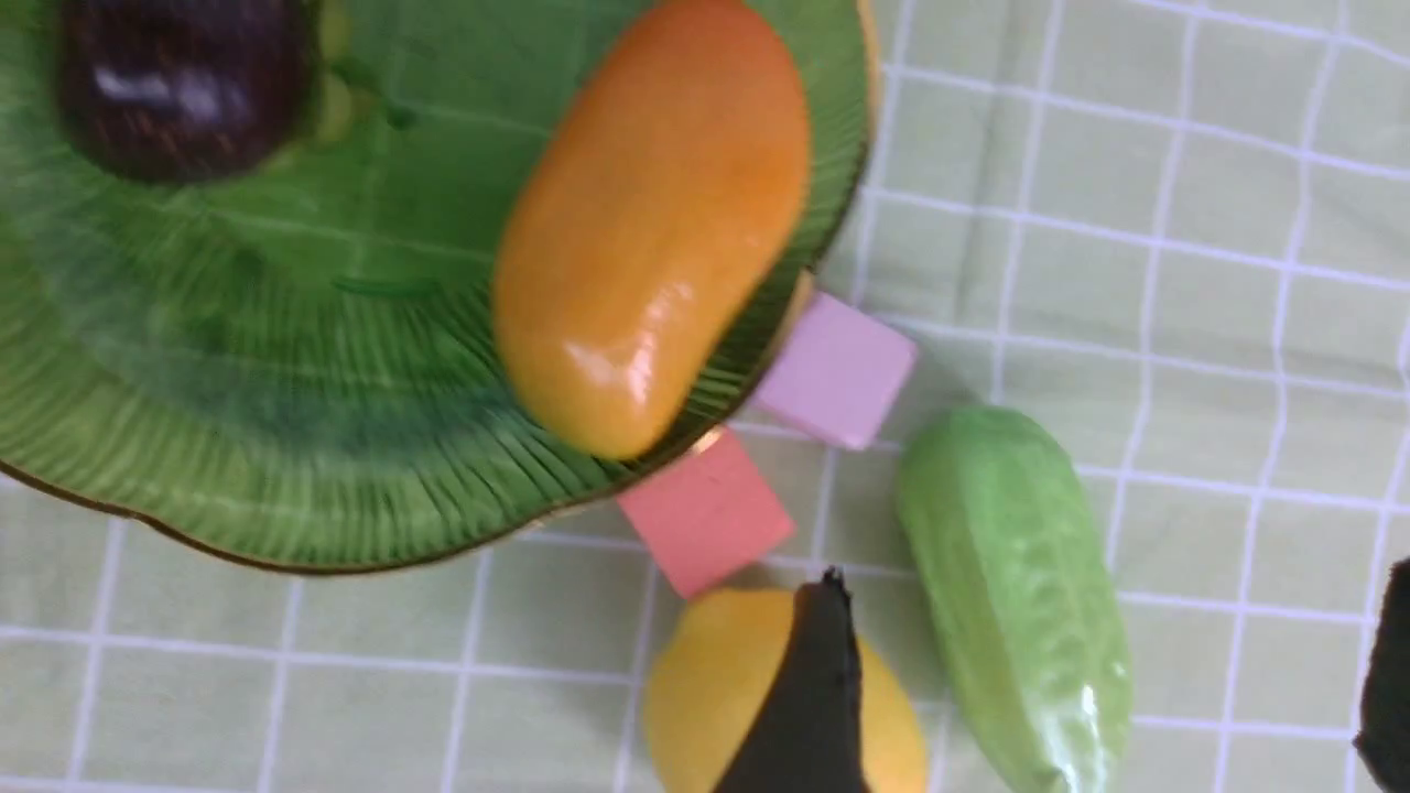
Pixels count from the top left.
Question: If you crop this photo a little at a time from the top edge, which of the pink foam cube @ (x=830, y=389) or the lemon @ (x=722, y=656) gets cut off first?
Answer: the pink foam cube

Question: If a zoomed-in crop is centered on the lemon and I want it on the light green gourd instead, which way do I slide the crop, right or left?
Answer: right

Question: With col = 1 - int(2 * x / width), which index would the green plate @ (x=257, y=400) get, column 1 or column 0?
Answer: column 1

